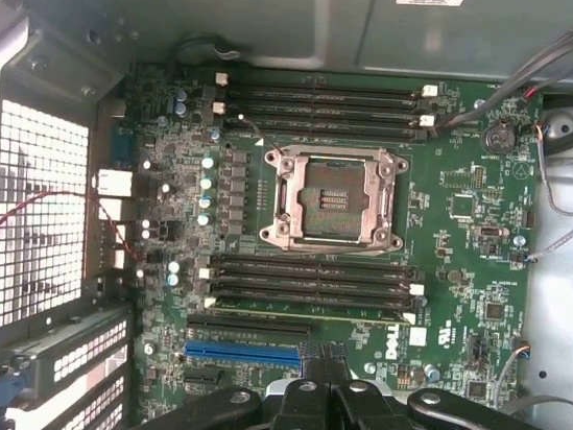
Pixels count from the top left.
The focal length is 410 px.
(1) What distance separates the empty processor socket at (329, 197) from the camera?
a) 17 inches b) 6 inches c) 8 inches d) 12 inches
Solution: d) 12 inches
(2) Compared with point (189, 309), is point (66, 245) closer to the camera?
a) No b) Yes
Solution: b) Yes
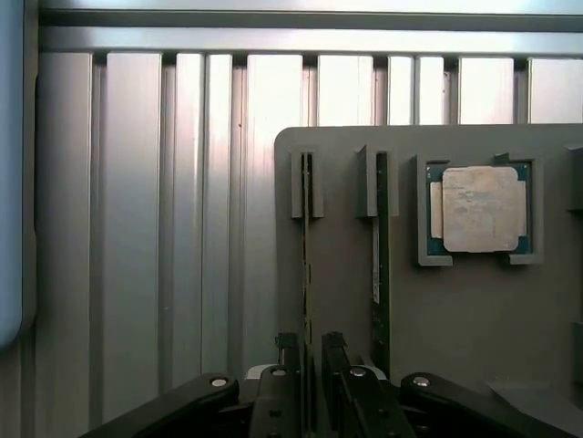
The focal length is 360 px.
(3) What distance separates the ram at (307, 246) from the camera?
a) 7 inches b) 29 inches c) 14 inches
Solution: a) 7 inches
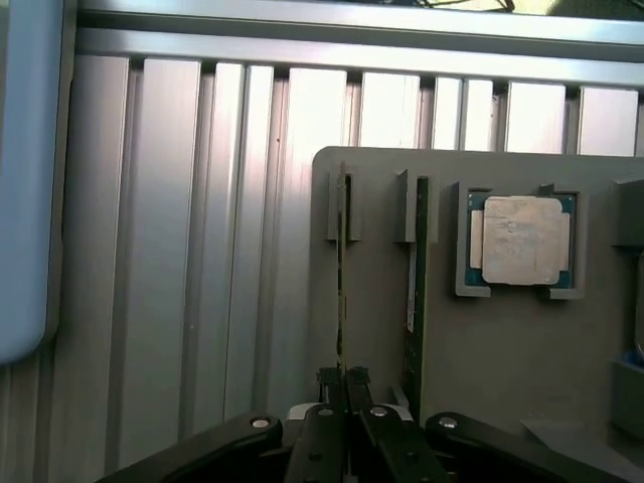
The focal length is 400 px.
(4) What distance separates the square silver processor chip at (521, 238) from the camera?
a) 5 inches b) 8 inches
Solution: b) 8 inches
